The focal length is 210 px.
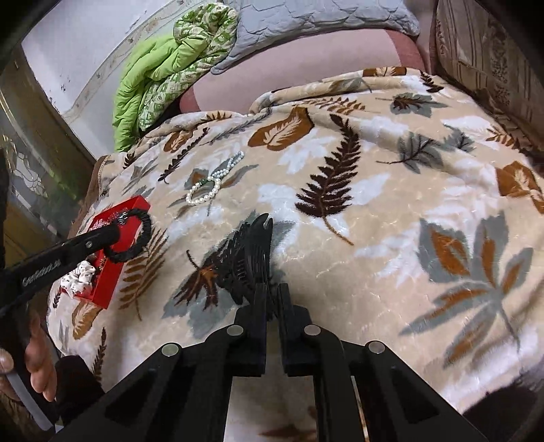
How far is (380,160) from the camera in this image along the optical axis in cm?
23.0

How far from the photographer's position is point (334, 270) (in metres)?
0.171

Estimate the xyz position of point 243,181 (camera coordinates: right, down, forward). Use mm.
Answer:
(-38, -78, 303)

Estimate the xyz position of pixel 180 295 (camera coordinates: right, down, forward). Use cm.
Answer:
(-10.2, 7.1, 21.9)

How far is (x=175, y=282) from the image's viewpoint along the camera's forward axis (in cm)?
23.3

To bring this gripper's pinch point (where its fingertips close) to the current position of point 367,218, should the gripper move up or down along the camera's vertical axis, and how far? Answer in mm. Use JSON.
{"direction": "up", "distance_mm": 52}

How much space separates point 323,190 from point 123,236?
346 mm

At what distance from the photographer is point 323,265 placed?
177 mm

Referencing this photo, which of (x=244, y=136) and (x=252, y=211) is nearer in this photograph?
(x=252, y=211)

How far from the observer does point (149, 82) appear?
542 mm

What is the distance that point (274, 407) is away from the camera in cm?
12.0

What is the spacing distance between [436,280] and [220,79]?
0.675 m

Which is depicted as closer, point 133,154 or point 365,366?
point 365,366

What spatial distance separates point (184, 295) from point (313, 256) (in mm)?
149

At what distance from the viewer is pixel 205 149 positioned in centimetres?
43.9

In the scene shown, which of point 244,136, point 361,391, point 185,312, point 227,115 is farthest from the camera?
point 227,115

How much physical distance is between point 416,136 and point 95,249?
0.360 m

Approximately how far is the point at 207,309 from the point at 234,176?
209 millimetres

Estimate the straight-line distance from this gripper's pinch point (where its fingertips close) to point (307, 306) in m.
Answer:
0.049

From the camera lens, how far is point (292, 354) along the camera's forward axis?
6.9 centimetres

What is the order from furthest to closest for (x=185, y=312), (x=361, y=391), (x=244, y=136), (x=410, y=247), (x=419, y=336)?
(x=244, y=136) → (x=185, y=312) → (x=410, y=247) → (x=419, y=336) → (x=361, y=391)

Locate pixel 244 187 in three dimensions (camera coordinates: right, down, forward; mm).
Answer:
(-35, -66, 291)

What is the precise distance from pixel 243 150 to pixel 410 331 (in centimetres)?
37.3

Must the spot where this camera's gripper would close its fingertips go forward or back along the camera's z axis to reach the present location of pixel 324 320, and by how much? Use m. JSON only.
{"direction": "forward", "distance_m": 0.019}

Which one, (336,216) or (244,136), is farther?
(244,136)

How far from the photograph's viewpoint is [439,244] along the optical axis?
0.455 ft

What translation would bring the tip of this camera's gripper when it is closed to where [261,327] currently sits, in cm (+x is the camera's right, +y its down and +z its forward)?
(-0.4, 0.4, -4.5)
